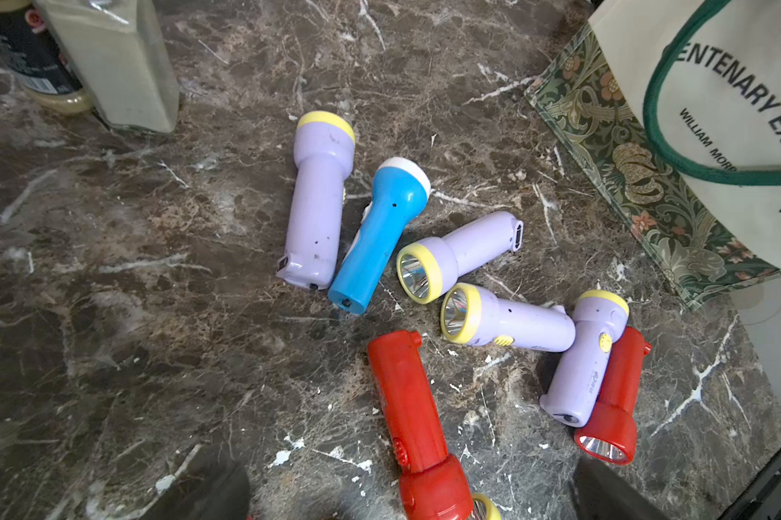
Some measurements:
### In this picture, the red flashlight near x=432, y=484 is left of the gripper or right? Tell me briefly.
Right, as far as I can tell.

### Determine whether the lilac flashlight near x=324, y=139 is within 11 centimeters of the end-effector fingertips.
Nope.

### What's the distance from the claw tips to the blue flashlight near x=400, y=182? Tell me briefly.
Roughly 20.4 centimeters.

### Vertically, in the tool's frame, how far is it from the tool tip's line to the red flashlight near x=432, y=484? Tell me briefly.
Moving 10.7 centimeters down aligns it.

